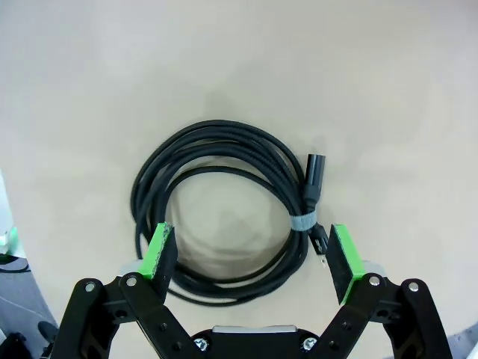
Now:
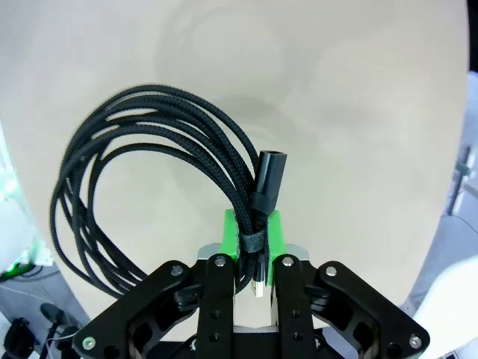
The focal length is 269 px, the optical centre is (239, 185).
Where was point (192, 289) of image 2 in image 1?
on the gripper
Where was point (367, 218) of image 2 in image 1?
[464, 178]
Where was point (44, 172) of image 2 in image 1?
[21, 87]
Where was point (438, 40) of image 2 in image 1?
out of view
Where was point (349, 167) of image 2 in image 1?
[443, 91]
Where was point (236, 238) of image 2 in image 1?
moved
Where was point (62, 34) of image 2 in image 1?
out of view
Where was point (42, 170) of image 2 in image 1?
[19, 84]
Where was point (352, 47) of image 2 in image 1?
out of view
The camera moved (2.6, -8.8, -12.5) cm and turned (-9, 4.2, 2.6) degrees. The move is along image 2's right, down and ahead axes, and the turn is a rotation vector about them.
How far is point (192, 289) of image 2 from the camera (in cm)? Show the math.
Same point in image 1: it moves with the camera, so can't triangulate
Estimated depth ≈ 9.9 cm
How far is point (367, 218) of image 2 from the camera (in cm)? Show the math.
Same point in image 1: (464, 178)
Lens distortion: too large to triangulate
Estimated depth ≈ 31.9 cm
